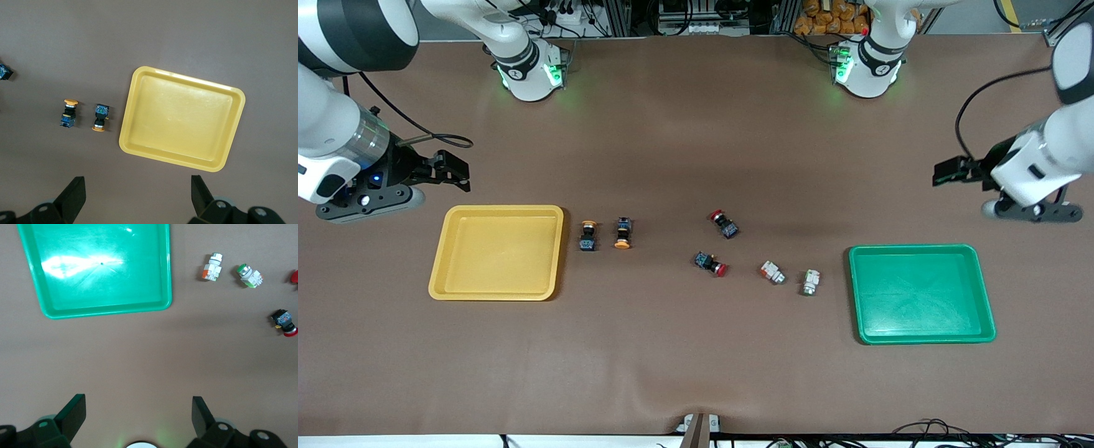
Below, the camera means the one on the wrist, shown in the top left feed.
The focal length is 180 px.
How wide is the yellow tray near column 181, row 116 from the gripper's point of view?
33.2 centimeters
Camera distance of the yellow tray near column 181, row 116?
55.5 centimeters
